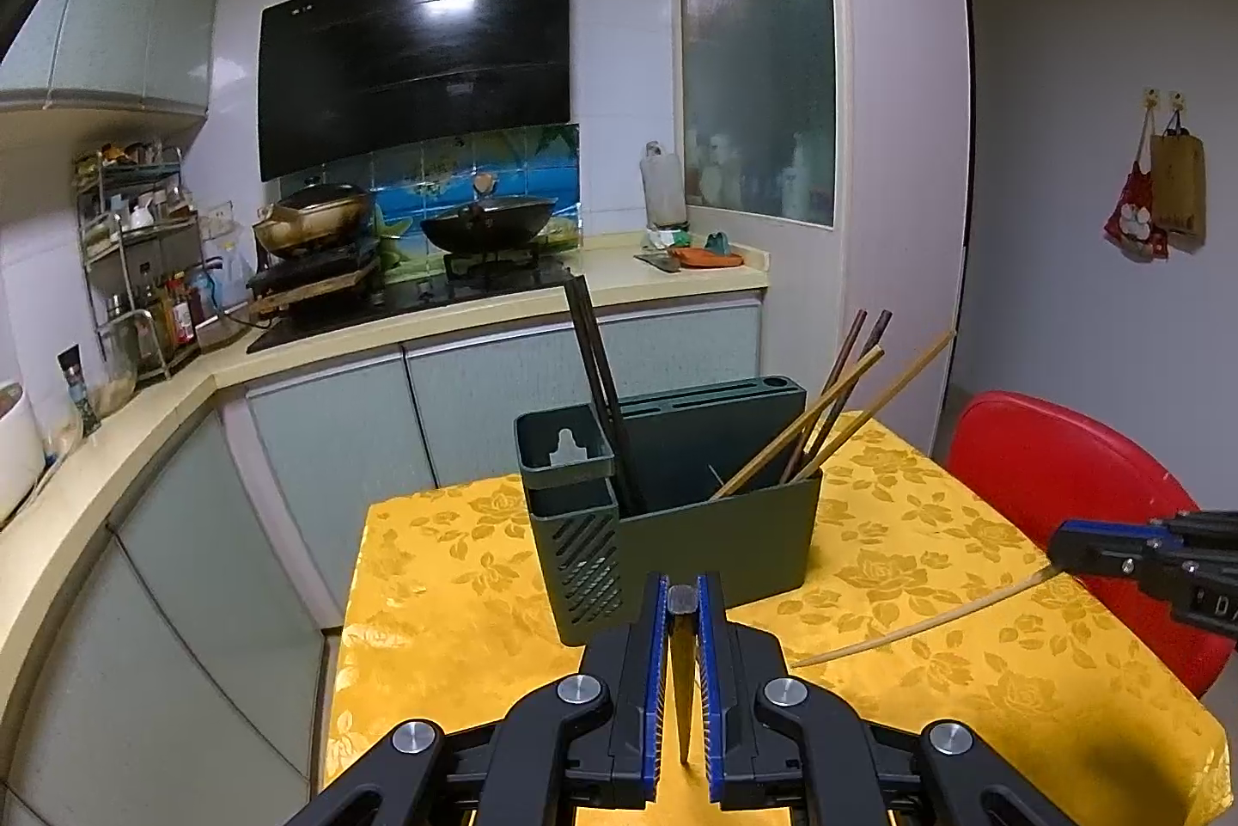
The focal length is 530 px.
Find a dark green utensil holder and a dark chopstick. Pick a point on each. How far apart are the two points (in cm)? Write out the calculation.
Dark green utensil holder: pixel (689, 437), depth ≈ 37.3 cm
Dark chopstick: pixel (885, 316), depth ≈ 36.8 cm
Offset in the image plane ≈ 17.4 cm
Depth offset = 37.3 − 36.8 = 0.5 cm
Straight-line distance = √(offset in the image plane² + depth offset²) = √(17.4² + 0.5²) = 17.4 cm
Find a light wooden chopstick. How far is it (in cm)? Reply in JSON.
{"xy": [909, 375], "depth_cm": 32.0}
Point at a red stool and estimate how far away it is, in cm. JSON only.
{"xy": [1038, 460], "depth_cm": 78.4}
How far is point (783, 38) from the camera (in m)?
0.780
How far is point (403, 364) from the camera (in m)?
0.893
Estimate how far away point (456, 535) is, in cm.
50.0
